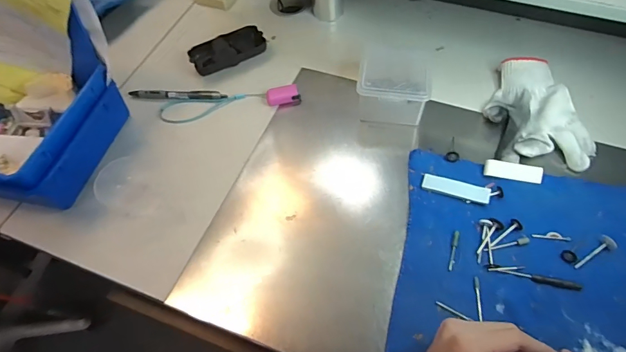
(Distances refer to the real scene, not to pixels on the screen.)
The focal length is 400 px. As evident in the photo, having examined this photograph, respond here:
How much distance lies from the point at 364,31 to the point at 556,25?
11.14 inches

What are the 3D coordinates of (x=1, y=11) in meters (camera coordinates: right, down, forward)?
(-0.347, -0.183, 0.464)

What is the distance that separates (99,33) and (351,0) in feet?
1.304

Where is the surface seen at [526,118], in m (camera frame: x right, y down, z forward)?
(0.275, -0.074, 0.497)

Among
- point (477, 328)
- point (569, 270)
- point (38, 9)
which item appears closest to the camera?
point (477, 328)

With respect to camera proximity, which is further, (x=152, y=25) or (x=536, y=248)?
(x=152, y=25)

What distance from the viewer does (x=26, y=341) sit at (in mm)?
1203

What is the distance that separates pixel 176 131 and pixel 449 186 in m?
0.361

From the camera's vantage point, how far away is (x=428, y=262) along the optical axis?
1.380 feet

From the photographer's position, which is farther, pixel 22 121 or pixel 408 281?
pixel 22 121

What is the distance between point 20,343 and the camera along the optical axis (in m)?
1.198

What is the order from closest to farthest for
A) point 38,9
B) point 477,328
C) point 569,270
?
point 477,328
point 569,270
point 38,9

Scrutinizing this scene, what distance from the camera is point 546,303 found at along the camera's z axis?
388 millimetres

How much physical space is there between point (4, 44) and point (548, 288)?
0.684m

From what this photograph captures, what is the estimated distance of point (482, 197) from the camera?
446 millimetres

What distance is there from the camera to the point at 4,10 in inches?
18.25

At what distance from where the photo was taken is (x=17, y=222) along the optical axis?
491 millimetres

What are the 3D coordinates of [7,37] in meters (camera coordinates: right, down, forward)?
(-0.365, -0.166, 0.498)

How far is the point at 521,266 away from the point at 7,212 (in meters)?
0.614

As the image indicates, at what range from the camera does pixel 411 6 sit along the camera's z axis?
0.661 metres

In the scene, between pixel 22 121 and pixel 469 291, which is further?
pixel 22 121

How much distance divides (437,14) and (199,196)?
1.541ft

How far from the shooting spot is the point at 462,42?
603 millimetres
